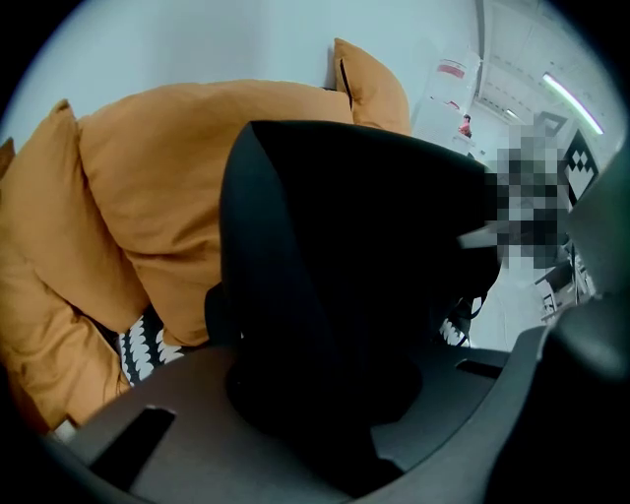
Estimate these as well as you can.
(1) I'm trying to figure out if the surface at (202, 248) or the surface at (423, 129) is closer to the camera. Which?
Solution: surface at (202, 248)
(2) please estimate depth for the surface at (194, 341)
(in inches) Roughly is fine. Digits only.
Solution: 5
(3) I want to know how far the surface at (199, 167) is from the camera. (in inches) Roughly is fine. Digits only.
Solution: 5
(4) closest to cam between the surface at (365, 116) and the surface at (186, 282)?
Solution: surface at (186, 282)
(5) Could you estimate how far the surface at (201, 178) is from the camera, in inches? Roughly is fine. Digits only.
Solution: 5
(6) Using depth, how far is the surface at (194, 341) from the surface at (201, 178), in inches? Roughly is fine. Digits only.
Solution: 8
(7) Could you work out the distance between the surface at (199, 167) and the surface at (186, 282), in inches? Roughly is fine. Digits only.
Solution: 5
